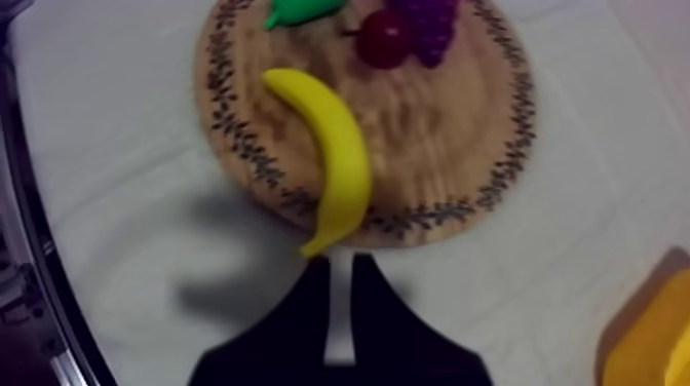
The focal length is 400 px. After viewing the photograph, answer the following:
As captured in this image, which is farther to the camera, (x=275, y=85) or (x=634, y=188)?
(x=634, y=188)

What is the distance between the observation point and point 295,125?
0.305 metres

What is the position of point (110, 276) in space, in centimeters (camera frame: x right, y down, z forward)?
(-18.8, 6.3, 25.9)

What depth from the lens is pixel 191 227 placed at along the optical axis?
0.277 meters

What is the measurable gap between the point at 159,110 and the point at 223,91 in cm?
5.5

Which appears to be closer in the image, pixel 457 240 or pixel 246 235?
pixel 246 235

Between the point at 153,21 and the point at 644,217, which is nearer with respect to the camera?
the point at 153,21

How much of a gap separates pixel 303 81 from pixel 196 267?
0.158m

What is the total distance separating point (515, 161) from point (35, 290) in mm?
420

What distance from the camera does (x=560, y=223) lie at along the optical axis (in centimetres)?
33.4

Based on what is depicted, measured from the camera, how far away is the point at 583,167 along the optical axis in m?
0.350

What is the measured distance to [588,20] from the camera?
39.4 cm

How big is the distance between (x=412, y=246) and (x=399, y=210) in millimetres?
30

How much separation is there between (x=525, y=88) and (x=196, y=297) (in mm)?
332

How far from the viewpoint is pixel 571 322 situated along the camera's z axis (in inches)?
12.58

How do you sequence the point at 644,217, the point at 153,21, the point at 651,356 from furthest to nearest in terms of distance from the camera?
the point at 644,217 > the point at 153,21 > the point at 651,356

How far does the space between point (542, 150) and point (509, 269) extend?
0.117 meters

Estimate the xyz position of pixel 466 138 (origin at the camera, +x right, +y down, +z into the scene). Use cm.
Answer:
(9.3, -4.7, 32.5)

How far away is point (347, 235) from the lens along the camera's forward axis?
0.286 metres

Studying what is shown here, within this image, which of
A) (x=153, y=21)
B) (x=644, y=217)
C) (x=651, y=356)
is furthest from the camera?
(x=644, y=217)

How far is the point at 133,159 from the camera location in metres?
0.278

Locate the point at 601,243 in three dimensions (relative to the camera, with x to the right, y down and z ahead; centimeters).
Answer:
(24.2, 4.9, 34.0)

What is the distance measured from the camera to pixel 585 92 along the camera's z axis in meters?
0.369
